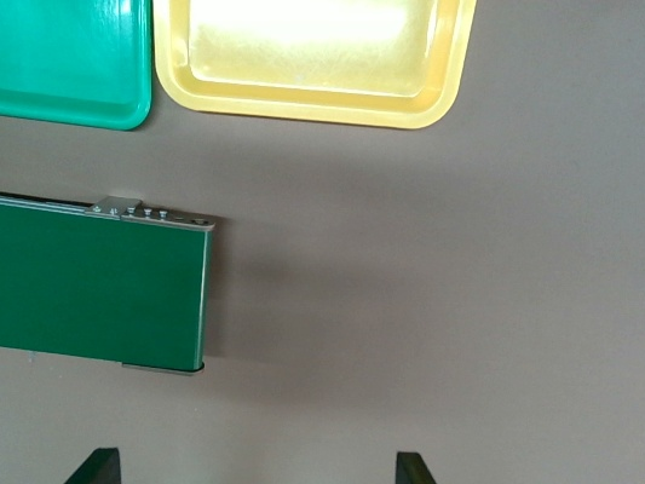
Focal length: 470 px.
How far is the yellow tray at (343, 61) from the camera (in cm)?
40.5
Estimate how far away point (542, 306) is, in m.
0.52
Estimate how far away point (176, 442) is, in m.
0.61
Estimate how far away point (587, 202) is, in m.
0.47
